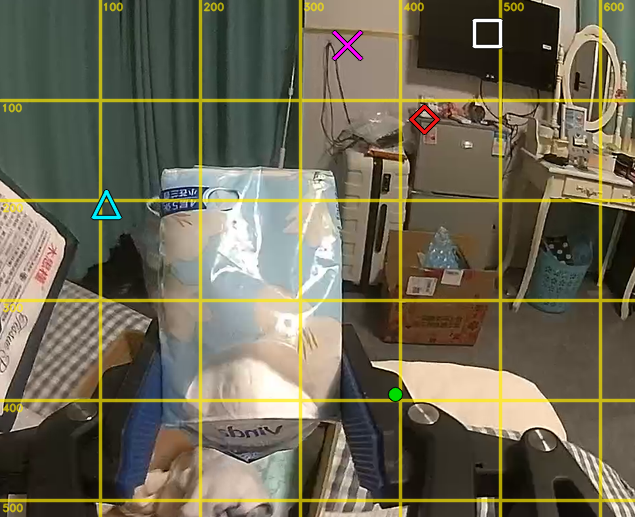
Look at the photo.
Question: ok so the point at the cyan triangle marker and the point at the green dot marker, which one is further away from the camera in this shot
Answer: The point at the cyan triangle marker.

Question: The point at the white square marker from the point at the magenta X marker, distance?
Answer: 0.68 m.

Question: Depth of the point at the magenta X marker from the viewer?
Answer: 1.80 m.

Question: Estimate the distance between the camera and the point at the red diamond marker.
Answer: 1.58 m.

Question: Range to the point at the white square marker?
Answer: 1.63 m.

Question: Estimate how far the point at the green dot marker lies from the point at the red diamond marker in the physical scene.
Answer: 1.65 m.

